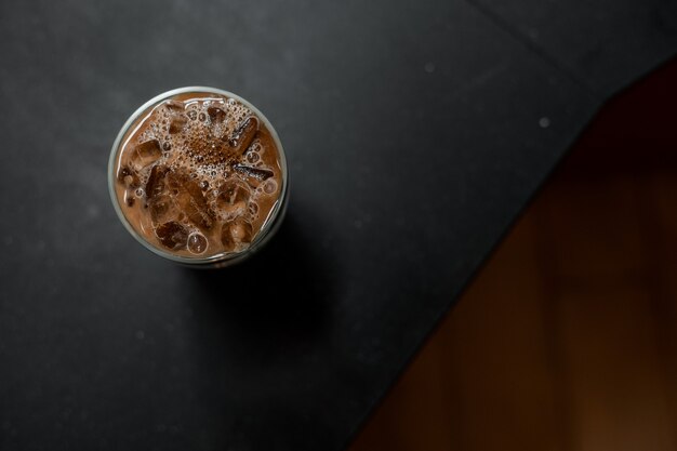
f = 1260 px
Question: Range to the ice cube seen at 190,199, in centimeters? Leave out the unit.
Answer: 54.9

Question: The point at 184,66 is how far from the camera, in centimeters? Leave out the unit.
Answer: 60.3

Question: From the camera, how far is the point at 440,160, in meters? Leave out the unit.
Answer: 0.599

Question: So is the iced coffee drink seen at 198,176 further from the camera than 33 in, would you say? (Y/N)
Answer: N

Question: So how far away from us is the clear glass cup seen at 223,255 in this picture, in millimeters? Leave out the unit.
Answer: 549

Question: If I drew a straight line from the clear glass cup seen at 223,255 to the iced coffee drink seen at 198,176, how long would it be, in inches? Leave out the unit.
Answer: 1.4

